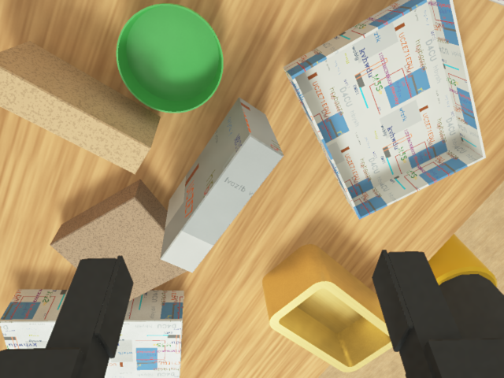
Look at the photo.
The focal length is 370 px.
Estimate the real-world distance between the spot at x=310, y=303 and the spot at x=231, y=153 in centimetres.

23.2

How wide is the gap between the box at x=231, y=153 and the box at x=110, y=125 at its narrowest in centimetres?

4.2

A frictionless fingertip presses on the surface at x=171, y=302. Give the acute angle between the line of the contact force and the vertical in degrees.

90

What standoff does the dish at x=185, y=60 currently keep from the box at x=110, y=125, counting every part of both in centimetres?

1.2

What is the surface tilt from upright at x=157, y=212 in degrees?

0

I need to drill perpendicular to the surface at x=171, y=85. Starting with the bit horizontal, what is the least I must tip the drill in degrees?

90

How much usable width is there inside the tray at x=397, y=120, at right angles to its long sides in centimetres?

10.8

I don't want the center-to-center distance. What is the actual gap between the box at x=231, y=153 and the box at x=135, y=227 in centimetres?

0.8

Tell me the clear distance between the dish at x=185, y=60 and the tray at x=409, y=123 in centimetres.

4.6

